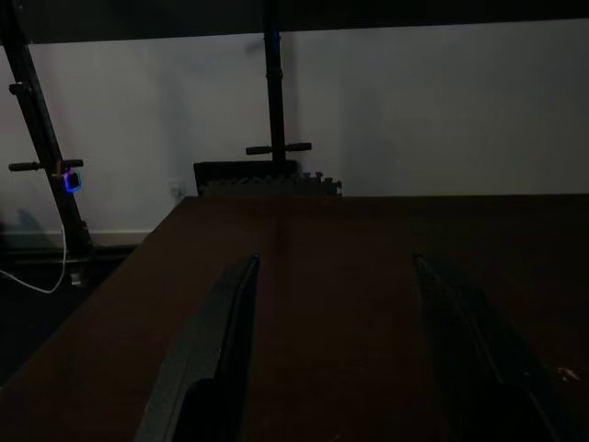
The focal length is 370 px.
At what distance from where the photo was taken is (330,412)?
0.249 m

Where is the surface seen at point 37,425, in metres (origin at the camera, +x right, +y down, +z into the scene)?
(-0.176, 0.141, 0.251)

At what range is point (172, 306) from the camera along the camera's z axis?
0.367m

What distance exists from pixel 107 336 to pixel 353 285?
9.28 inches

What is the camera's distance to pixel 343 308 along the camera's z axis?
0.352 m

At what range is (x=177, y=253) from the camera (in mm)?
458

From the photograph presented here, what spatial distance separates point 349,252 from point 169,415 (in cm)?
39.8

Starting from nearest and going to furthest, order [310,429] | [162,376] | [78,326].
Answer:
1. [162,376]
2. [310,429]
3. [78,326]

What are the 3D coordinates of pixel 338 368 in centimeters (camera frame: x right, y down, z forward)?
(3.0, 11.6, 28.3)

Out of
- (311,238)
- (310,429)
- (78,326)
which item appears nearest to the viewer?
(310,429)

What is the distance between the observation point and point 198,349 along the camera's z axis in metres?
0.071

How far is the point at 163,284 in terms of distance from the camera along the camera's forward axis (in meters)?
0.402

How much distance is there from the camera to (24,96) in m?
1.201

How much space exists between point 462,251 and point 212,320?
16.67 inches

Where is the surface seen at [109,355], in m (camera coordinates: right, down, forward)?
(-0.157, 0.116, 0.307)

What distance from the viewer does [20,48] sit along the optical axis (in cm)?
117.5

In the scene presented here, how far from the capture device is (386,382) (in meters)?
0.268

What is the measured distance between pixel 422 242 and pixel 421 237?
0.015m

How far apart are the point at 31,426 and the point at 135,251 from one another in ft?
0.770

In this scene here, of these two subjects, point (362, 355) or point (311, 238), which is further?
point (311, 238)

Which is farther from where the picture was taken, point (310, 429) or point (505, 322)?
point (310, 429)

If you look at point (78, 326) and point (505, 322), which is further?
point (78, 326)
